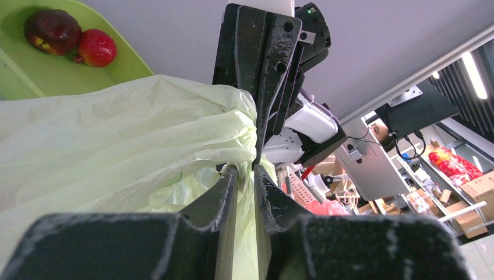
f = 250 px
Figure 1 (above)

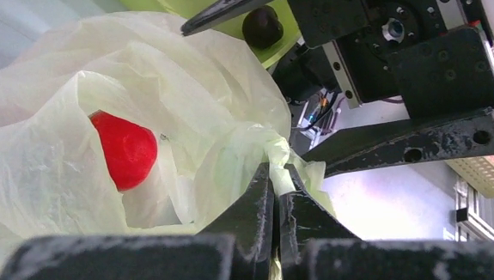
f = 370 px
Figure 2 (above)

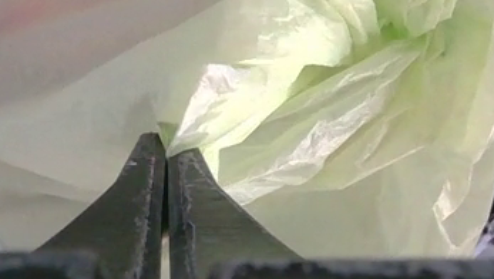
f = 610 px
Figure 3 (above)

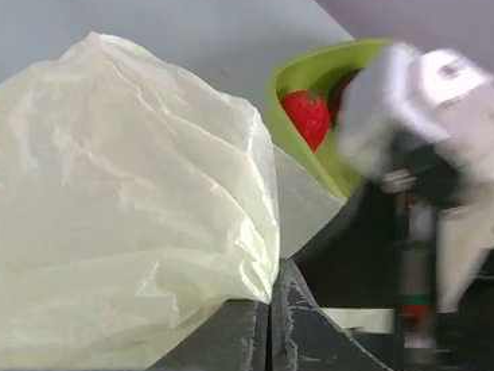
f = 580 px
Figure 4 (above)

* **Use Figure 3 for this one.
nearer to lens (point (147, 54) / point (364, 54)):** Point (147, 54).
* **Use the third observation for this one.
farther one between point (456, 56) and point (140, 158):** Point (456, 56).
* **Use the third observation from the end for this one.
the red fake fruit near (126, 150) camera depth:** 34.0 centimeters.
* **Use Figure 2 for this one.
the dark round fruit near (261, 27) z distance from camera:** 55.4 centimeters.
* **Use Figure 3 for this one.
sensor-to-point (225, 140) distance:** 15.1 centimeters.
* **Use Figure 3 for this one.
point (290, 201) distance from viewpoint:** 17.8 centimeters.
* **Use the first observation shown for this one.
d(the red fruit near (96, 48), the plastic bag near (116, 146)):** 43.3 centimeters.
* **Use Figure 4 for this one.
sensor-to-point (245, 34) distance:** 74.5 centimeters.
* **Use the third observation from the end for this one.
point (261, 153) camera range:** 14.4 centimeters.
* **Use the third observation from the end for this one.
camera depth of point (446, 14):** 16.5 centimeters.
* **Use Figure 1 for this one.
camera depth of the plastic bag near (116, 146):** 17.2 centimeters.
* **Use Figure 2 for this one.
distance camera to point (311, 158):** 20.8 centimeters.
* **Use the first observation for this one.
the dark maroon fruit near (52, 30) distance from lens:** 43.1 centimeters.
